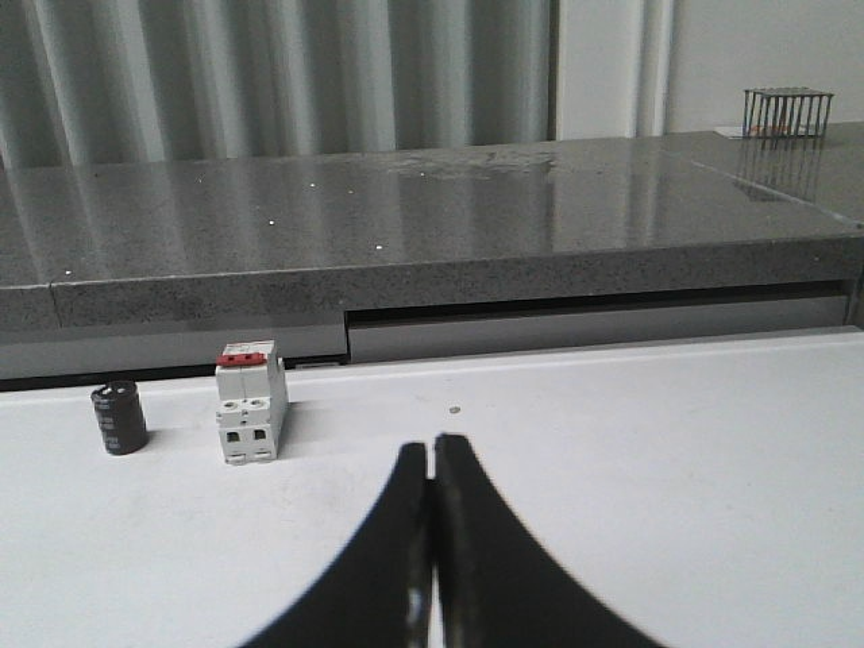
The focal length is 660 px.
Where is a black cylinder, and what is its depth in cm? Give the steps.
Position in the image: (115, 401)
Edges: (111, 383), (128, 452)
Apparent size = √((128 − 111)² + (452 − 383)²) = 71 px
True size ≈ 5.1 cm
Depth = focal length × true size ÷ apparent size = 660 × 5.1 ÷ 71 = 47.4 cm
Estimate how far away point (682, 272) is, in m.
0.574
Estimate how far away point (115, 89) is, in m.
1.025
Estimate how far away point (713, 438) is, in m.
0.472
